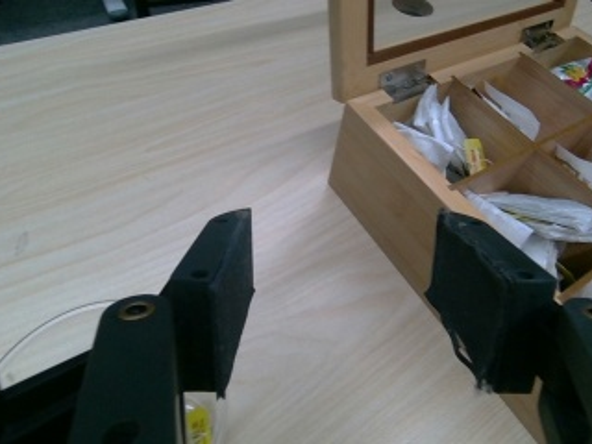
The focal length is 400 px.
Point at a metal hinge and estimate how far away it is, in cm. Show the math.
Location: (404, 82)
Edges: (400, 67), (410, 97)
Span in the image = √((410 - 400)² + (97 - 67)²) = 32 px
Physical span ≈ 2.0 cm
Distance = focal length × physical span / span in the image = 400 × 2.0 / 32 = 25.0 cm
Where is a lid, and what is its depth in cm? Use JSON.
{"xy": [443, 32], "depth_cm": 25.9}
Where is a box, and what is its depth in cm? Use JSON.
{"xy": [494, 41], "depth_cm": 28.1}
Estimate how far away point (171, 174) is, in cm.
28.5
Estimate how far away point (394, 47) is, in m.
0.240
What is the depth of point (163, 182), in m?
0.281
